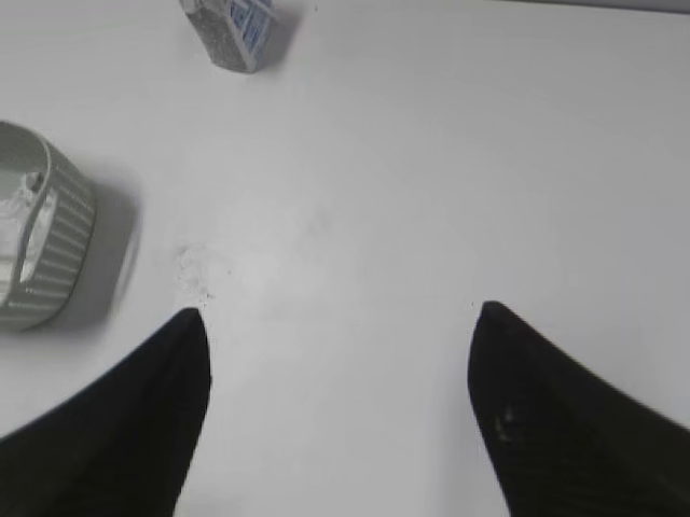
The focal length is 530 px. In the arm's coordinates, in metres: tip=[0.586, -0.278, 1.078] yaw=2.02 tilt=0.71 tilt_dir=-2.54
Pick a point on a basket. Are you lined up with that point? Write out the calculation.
Basket: at (37, 284)
Going straight down, the gripper lands at: (384, 376)
Error right in the picture: about -0.229 m
Error up in the picture: about 0.062 m
Picture right, in the arm's axes = (cos(yaw), sin(yaw)) = (cos(2.02), sin(2.02)) = (-0.434, 0.901)
Picture up, in the arm's axes = (-sin(yaw), cos(yaw)) = (-0.901, -0.434)
Move = error right * picture right + error up * picture up = -0.229 * (-0.434, 0.901) + 0.062 * (-0.901, -0.434) = (0.044, -0.233) m
Goal = tip + move = (0.586, -0.278) + (0.044, -0.233) = (0.630, -0.511) m
Distance to move = sqrt(0.044^2 + (-0.233)^2) = 0.237 m
Lined up (within 0.02 m)? 0.237 >= 0.02, so no
